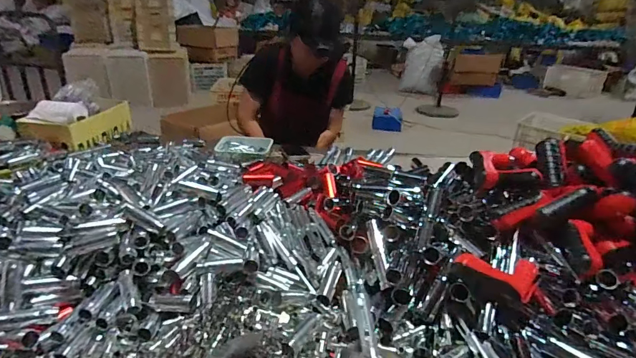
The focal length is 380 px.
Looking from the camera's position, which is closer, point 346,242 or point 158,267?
point 158,267

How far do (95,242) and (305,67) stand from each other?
3.423 feet

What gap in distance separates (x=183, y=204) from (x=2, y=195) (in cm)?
61.5

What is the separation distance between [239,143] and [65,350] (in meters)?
0.89

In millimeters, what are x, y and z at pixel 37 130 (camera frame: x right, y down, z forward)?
(-881, -152, 1193)

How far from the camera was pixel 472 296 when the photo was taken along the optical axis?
59.3cm

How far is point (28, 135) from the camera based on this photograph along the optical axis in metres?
1.18

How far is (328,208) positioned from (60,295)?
45.3cm

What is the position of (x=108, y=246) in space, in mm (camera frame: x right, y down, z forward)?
(-327, 104, 591)

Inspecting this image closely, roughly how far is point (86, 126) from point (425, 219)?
3.801 ft

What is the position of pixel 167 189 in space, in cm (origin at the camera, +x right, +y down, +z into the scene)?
(-26.7, 1.9, 67.4)

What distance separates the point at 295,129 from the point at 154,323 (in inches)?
42.08

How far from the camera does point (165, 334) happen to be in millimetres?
536

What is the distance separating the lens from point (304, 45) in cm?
139.4

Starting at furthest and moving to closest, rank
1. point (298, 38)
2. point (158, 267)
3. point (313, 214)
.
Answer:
point (298, 38), point (313, 214), point (158, 267)

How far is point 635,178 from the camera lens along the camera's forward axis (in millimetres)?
616

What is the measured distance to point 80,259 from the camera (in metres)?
0.58

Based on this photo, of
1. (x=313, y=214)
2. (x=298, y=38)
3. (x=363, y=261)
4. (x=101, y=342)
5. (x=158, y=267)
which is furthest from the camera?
(x=298, y=38)

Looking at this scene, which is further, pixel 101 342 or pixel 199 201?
pixel 199 201

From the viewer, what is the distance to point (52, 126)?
4.012 ft

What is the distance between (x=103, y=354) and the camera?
0.52 m

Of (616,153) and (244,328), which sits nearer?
(244,328)

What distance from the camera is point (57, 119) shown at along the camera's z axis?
123.9 centimetres
